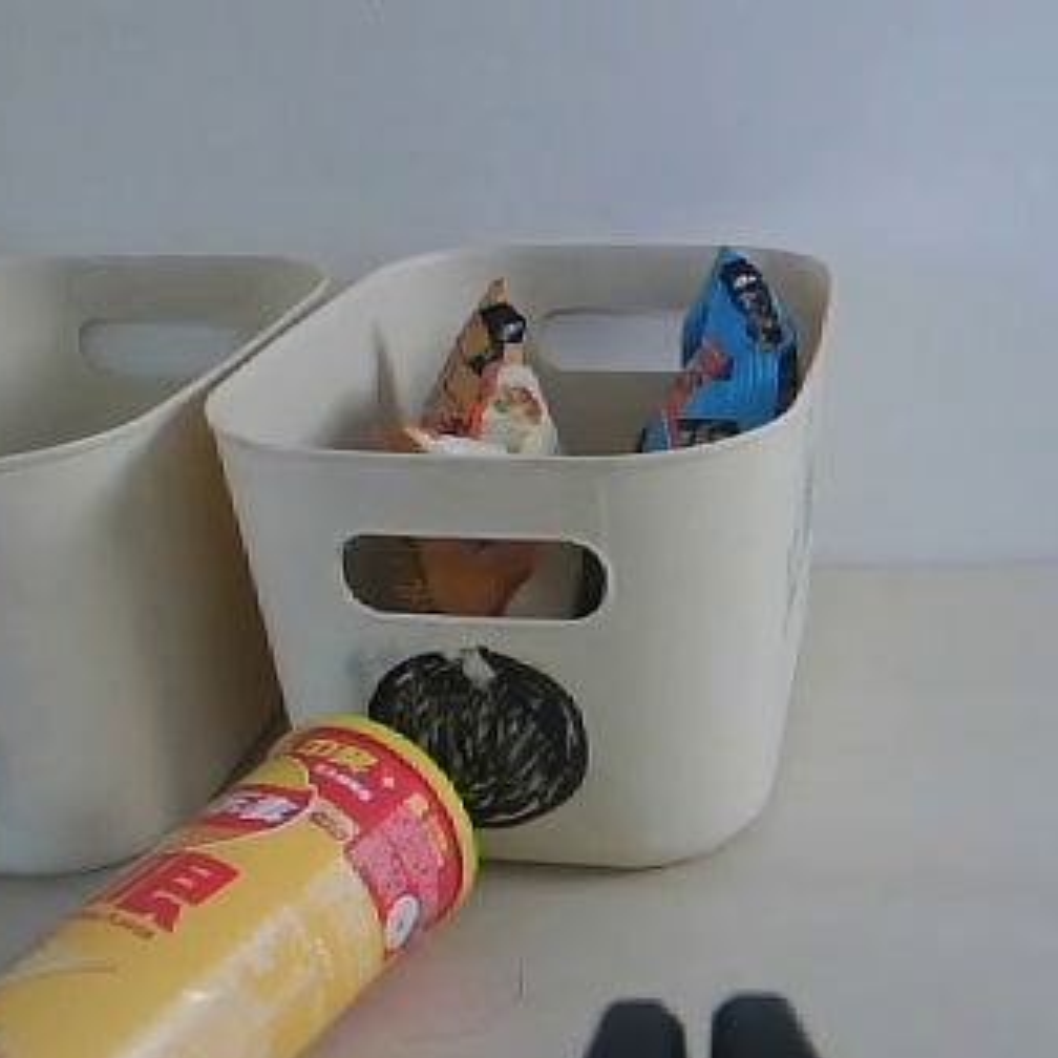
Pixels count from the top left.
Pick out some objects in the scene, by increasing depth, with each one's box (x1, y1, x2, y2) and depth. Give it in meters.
1. white plastic bin: [208, 246, 831, 866], 0.462 m
2. blue snack bag: [636, 246, 800, 453], 0.499 m
3. orange snack bag: [350, 280, 583, 617], 0.508 m

